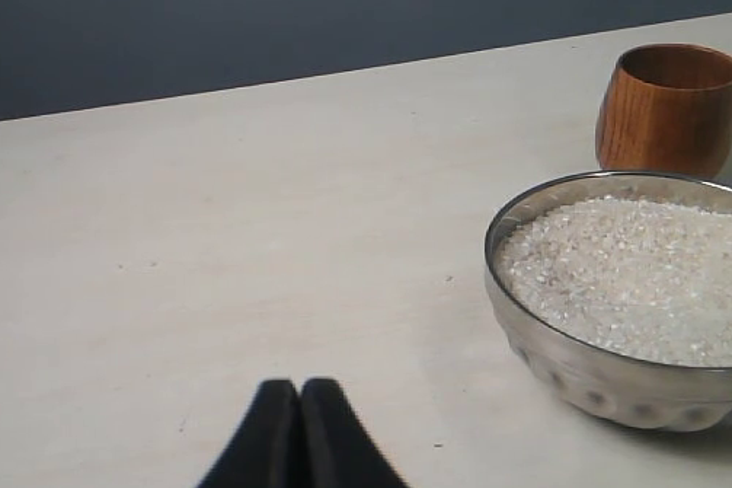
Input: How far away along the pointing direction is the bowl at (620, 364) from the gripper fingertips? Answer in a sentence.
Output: Measured along the approach axis, the fingertips are short of the bowl at (620, 364) by 12.9 cm.
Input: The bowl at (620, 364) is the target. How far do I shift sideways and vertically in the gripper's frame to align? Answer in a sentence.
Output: To center the bowl at (620, 364) on the tool axis, the gripper moves 11.8 cm to the right and 6.1 cm down.
